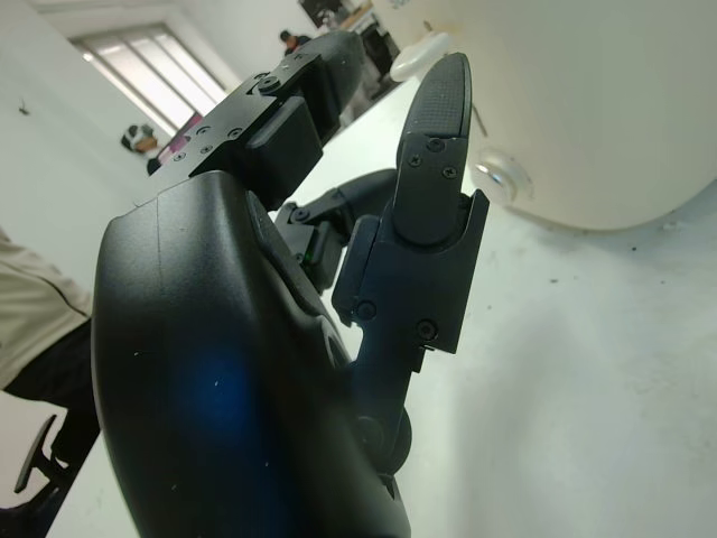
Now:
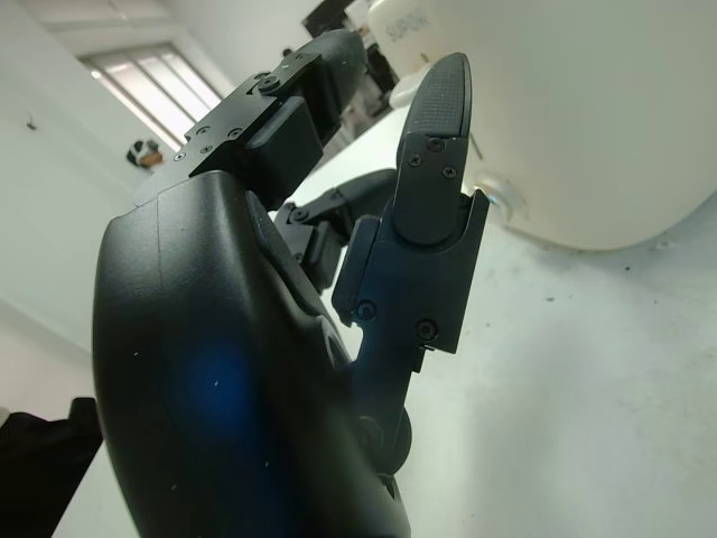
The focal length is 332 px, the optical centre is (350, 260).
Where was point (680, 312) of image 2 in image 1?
[687, 293]
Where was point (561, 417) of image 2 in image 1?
[563, 400]
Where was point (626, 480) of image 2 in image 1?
[629, 462]
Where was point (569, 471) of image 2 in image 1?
[571, 453]
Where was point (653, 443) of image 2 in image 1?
[657, 425]
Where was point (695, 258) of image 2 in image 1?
[703, 237]
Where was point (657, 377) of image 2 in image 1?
[662, 359]
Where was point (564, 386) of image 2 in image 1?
[566, 368]
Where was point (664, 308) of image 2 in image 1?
[671, 289]
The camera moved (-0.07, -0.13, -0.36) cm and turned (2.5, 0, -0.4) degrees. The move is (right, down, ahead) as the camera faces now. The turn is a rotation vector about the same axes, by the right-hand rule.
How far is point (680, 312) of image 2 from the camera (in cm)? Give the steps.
Match in image 1: (687, 293)
Lens distortion: too large to triangulate
Depth ~ 11.1 cm
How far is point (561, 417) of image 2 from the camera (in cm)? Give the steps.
Match in image 1: (563, 400)
Lens distortion: small
Corrected for the turn = (563, 400) rotated by (-2.5, 0, 0.4) degrees = (566, 419)
Shift in x = 566 - 561 = 5 px, too small to triangulate
Depth ~ 11.4 cm
